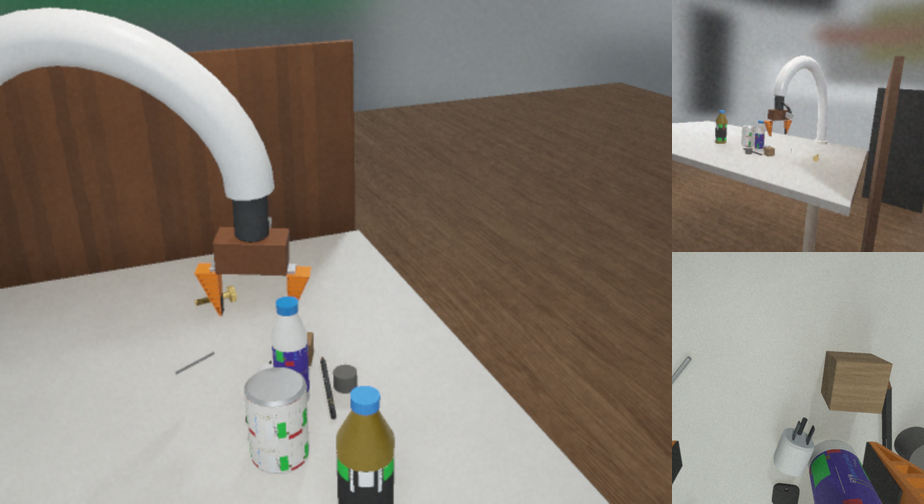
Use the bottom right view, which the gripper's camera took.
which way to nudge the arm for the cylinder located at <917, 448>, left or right right
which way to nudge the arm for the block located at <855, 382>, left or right right
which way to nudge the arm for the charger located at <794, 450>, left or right right
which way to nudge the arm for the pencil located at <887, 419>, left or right right
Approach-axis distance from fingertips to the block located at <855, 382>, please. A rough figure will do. about 5 centimetres
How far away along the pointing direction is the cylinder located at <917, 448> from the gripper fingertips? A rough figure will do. about 6 centimetres
